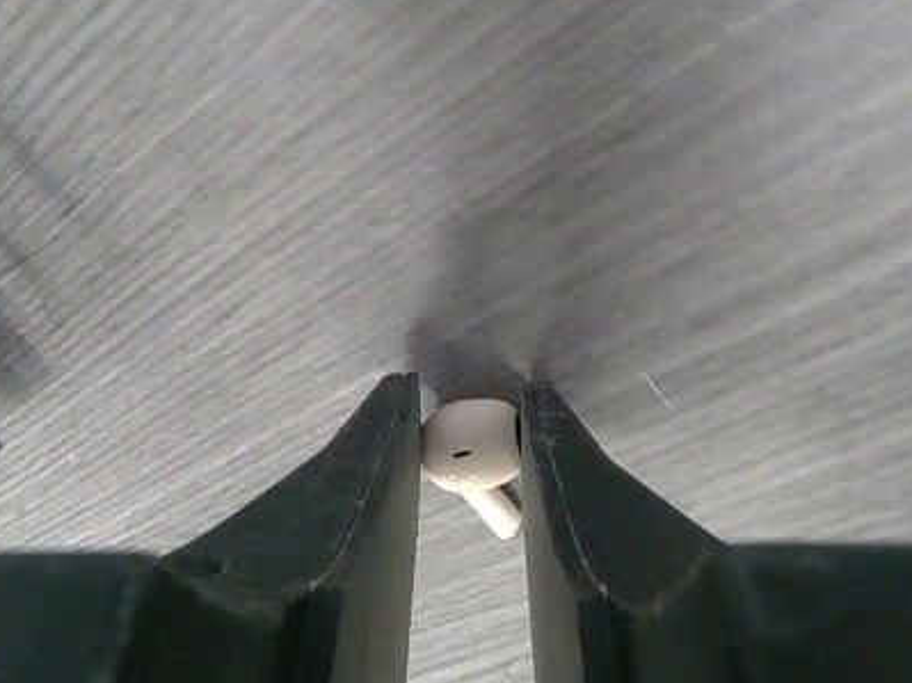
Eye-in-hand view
How far apart are the jaw tips and the white earbud, in m? Tell me briefly. Answer: Around 0.006 m to the white earbud.
